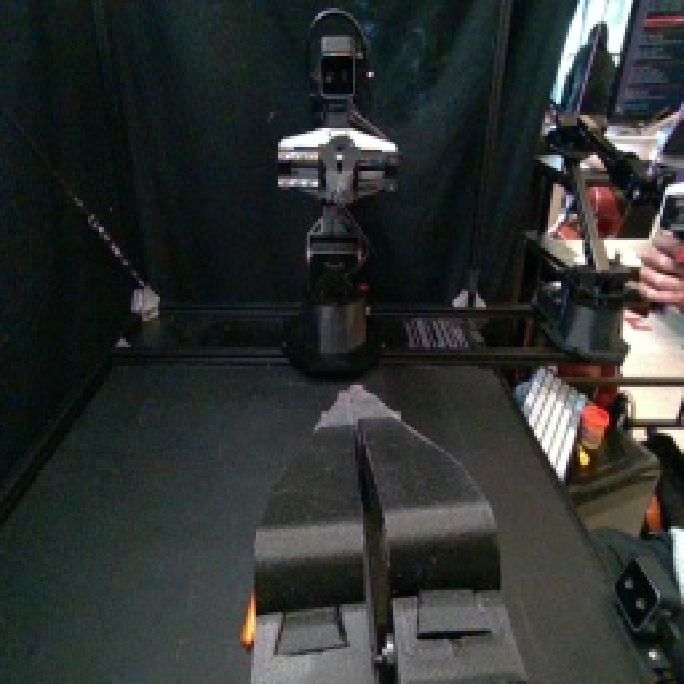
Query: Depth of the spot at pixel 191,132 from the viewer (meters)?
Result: About 0.894 m
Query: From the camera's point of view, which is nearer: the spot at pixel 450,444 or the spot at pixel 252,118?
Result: The spot at pixel 450,444
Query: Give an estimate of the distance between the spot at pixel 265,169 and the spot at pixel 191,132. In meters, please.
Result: About 0.167 m
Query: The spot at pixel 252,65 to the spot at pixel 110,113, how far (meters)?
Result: About 0.289 m
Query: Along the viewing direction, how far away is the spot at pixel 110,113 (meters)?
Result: About 0.818 m
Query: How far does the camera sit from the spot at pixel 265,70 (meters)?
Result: About 0.857 m
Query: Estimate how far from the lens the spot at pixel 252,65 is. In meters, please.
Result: About 0.853 m
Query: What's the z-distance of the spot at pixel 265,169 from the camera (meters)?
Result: About 0.922 m
